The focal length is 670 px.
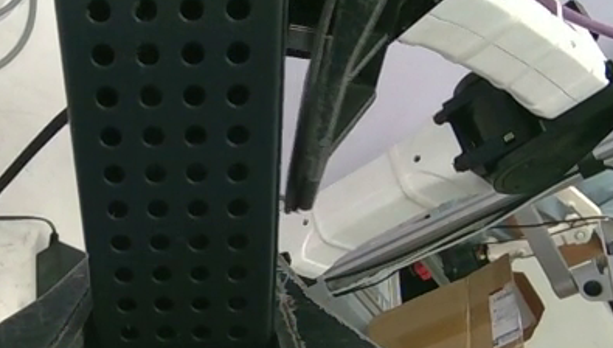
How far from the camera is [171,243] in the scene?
0.285 feet

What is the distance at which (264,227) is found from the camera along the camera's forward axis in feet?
0.289

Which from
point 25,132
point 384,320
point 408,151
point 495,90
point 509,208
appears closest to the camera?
point 495,90

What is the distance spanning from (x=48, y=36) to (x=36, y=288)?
0.317m

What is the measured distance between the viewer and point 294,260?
24.75 inches

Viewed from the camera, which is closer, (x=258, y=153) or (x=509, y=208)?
(x=258, y=153)

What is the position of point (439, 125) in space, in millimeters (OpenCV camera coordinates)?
(107, -40, 569)

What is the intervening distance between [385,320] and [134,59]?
1023mm

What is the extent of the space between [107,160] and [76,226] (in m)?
0.585

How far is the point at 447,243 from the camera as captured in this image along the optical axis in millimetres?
966

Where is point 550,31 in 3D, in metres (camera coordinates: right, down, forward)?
(0.147, -0.087, 0.434)

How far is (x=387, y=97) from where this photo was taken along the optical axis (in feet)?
2.974

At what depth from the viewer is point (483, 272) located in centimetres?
100.6

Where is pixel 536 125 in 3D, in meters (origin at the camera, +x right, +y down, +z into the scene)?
(0.164, -0.035, 0.511)

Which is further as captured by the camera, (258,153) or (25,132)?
(25,132)

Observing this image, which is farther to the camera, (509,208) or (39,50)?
(509,208)

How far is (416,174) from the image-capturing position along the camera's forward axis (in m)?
0.573

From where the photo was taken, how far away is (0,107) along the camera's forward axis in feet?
2.008

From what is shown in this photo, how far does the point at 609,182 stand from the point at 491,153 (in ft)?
1.545

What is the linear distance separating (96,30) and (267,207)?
0.101 ft

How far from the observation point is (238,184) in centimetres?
8.5

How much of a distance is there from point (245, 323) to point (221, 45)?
0.041m

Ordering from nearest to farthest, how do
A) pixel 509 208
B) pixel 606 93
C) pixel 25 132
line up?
pixel 606 93 < pixel 25 132 < pixel 509 208
